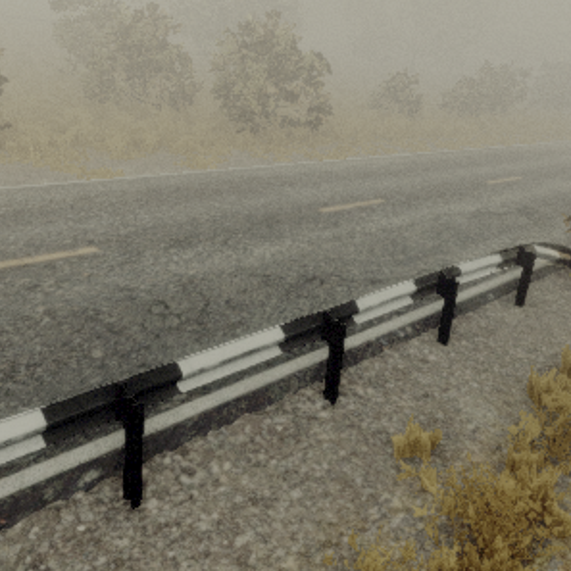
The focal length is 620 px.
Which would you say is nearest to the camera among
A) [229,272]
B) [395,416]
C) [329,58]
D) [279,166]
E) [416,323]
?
[395,416]

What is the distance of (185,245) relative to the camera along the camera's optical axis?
9233 mm

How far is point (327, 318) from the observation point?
6.07 metres

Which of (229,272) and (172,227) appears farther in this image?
(172,227)

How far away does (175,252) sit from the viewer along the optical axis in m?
8.94

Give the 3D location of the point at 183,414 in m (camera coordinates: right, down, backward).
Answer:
(-0.83, 1.09, -5.81)

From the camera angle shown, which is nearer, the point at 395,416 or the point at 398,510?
the point at 398,510

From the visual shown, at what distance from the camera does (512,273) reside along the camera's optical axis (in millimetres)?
9487

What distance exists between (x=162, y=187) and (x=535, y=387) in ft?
26.9

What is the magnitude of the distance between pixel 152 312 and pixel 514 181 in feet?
37.4

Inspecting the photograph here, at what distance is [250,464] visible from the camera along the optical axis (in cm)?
548

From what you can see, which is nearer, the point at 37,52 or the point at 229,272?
the point at 229,272

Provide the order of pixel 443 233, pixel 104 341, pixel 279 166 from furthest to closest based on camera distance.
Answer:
1. pixel 279 166
2. pixel 443 233
3. pixel 104 341

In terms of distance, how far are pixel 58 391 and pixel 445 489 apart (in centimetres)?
344

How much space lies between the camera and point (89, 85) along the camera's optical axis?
64.5 ft

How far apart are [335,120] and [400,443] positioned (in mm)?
16637

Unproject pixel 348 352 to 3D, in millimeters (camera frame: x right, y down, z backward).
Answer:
(739, 730, -6977)

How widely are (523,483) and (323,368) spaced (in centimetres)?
248

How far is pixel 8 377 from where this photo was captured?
6.10 m

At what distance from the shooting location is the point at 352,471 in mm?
5411

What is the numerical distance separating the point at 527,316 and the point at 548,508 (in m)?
4.05

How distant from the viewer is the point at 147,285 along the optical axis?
312 inches
